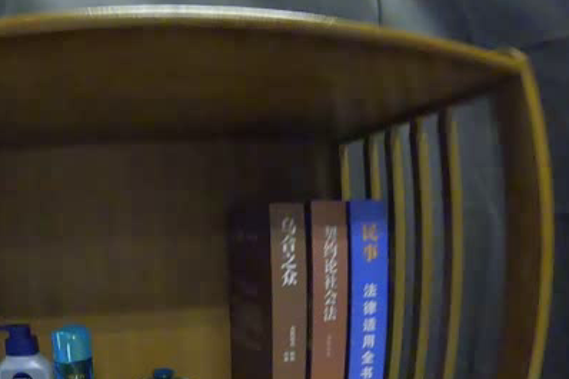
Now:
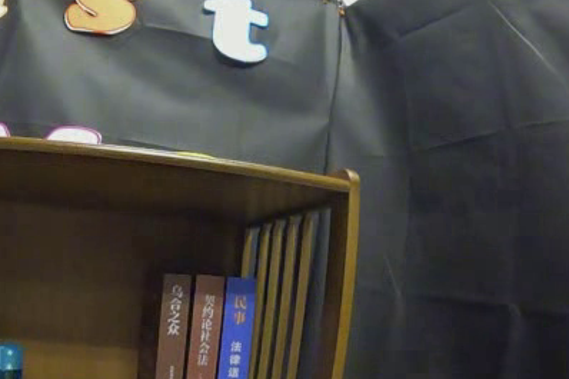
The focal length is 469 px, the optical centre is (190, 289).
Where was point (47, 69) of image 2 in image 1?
[56, 9]
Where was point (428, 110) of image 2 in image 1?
[490, 15]
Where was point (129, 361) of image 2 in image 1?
[220, 325]
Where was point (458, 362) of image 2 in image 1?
out of view
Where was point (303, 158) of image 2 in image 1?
hidden
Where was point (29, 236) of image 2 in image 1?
[72, 186]
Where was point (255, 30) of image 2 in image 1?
out of view
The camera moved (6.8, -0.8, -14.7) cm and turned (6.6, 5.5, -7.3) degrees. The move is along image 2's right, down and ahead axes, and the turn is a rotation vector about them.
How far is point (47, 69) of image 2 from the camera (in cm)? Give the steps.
Match in image 1: (56, 9)
Lens distortion: too large to triangulate
Depth ≈ 100.7 cm
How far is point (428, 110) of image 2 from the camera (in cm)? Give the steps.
Match in image 1: (490, 15)
Lens distortion: too large to triangulate
Depth ≈ 93.6 cm
